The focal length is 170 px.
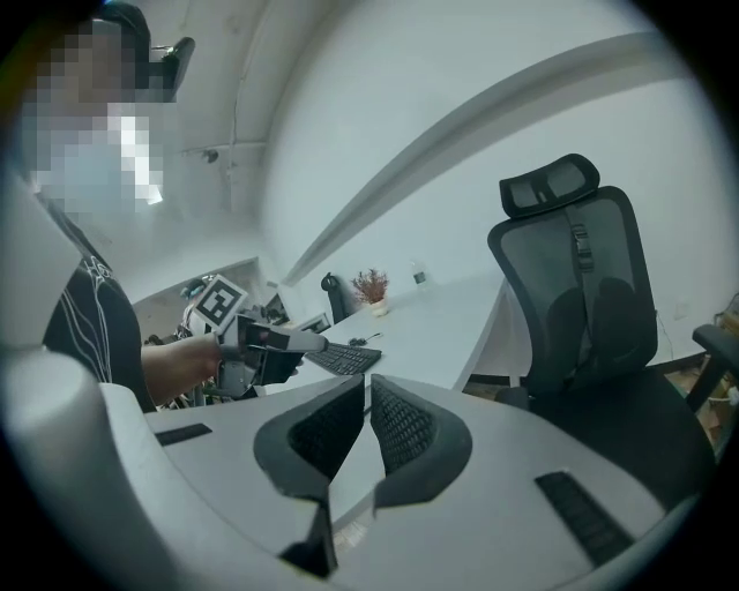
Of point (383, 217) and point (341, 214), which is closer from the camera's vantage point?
point (383, 217)

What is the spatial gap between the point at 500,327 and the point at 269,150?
2.85 meters

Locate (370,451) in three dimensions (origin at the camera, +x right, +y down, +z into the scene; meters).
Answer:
(0.000, 0.235, 0.204)

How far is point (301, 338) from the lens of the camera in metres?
0.21

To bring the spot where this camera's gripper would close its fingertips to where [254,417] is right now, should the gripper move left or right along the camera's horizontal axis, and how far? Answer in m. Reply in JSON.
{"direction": "left", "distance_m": 0.035}

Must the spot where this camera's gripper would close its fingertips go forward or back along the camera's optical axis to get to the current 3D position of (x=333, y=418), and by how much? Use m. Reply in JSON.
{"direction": "back", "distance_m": 0.037}

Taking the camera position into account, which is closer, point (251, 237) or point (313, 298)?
point (313, 298)

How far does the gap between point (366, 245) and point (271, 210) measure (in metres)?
1.74

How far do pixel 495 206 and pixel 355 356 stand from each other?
872 mm

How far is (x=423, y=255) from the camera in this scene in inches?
40.30

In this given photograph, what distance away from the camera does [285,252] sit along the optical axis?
2226 mm

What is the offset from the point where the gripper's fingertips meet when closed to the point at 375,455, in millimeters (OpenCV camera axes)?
(15, 179, 89)

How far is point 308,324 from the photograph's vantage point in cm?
215.8

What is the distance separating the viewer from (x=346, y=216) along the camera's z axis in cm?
131.2

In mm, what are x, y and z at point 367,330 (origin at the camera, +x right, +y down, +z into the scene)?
(-10, 175, 785)

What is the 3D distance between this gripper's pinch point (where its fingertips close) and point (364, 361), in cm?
38.3

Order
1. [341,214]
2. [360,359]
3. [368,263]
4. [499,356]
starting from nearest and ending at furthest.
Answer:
[360,359] < [499,356] < [341,214] < [368,263]

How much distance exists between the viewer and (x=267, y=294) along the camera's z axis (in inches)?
150.82

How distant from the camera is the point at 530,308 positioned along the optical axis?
0.41 metres

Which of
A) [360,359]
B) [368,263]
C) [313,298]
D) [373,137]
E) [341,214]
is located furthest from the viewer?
[313,298]

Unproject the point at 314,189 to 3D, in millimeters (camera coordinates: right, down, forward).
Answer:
(-458, -852, 1292)

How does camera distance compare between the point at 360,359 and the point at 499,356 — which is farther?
the point at 499,356

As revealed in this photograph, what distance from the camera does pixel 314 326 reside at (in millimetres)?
2015

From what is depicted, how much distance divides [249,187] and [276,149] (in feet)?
4.01

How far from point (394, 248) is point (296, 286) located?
2221mm

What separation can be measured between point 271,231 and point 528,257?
9.563 ft

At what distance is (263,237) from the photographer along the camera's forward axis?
279.9 centimetres
